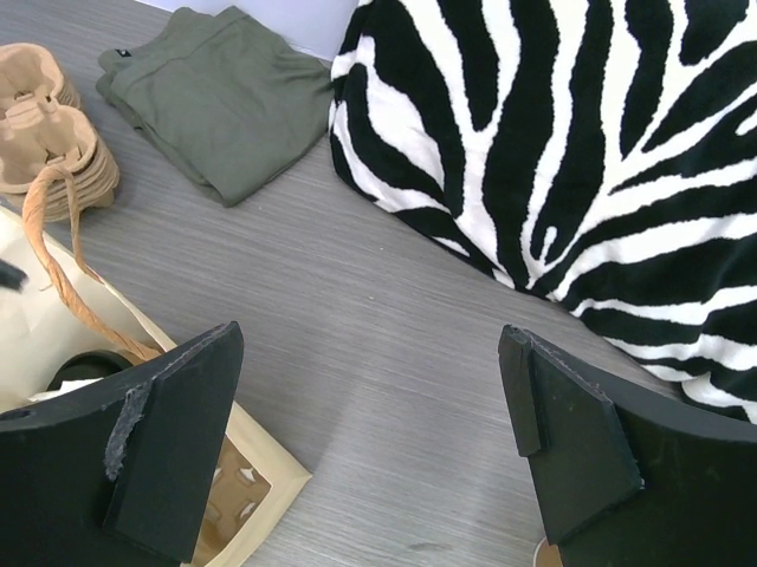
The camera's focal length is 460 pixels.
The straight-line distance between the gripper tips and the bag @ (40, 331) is 293 millimetres.
